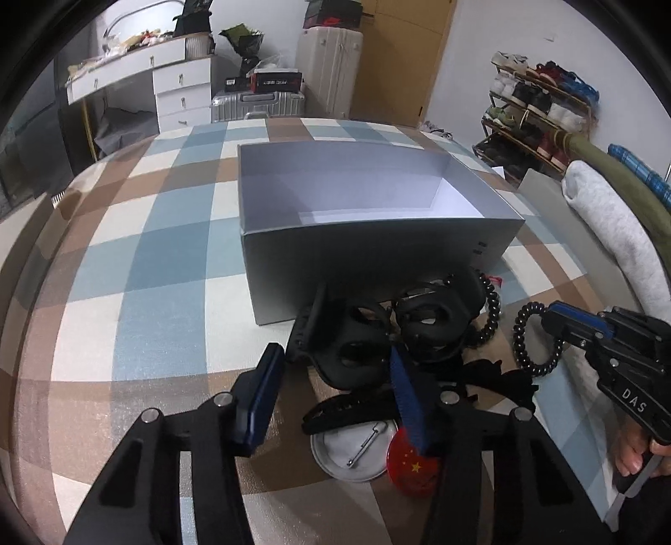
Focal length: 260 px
Give the depth of the flat black clip near (348, 413) relative to the camera. Measure in cm.
=> 10.2
Find a red badge and give the pixel.
=> (411, 465)
How much more depth does the point at (474, 242) have than the white pin badge near (357, 449)? Measure in cm.
=> 3.9
